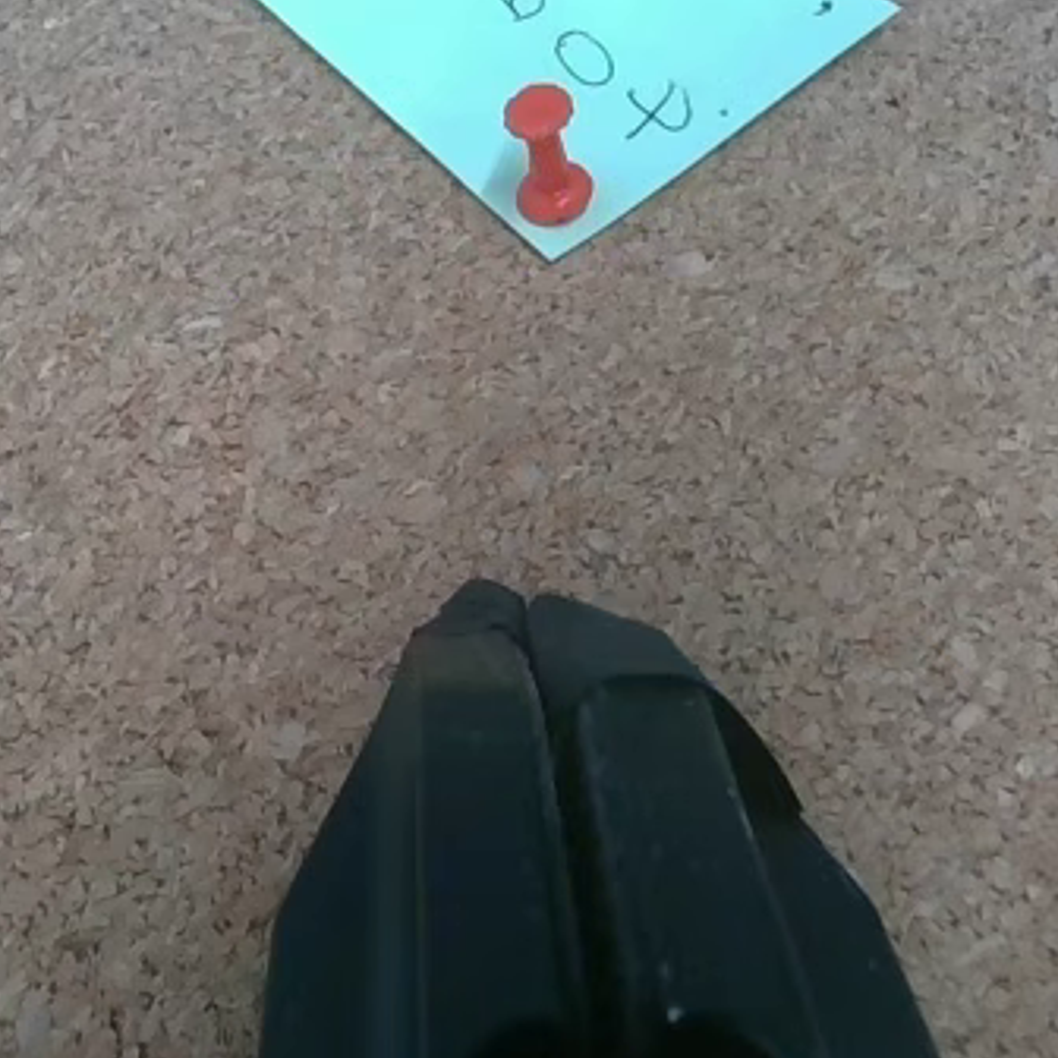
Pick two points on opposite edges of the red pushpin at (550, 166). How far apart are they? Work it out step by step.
Real size ~ 1.5 cm
Edge pixels: (538, 83), (560, 226)
Size in pixels = sqrt((560 - 538)**2 + (226 - 83)**2) = 145 px
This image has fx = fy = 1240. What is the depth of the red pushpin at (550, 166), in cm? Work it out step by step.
Depth = focal length * real size / size in pixels = 1240 * 1.5 / 145 = 12.8 cm
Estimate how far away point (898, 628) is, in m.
0.10
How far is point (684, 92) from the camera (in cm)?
13.4
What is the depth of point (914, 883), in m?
0.09
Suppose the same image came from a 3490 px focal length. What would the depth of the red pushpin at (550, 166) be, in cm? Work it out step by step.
Depth = focal length * real size / size in pixels = 3490 * 1.5 / 145 = 36.1 cm
